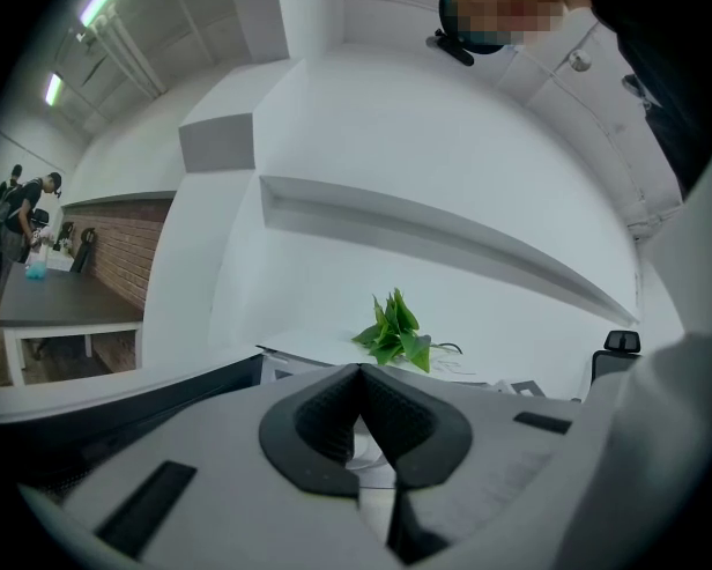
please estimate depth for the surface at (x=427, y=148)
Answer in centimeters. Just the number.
56.9

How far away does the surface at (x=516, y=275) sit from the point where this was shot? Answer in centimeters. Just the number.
72.6

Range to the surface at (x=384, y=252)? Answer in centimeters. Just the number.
69.6

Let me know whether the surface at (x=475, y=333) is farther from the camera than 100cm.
no

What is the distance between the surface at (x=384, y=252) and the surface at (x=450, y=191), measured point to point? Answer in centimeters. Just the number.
35.2

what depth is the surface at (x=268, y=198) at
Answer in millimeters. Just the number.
642

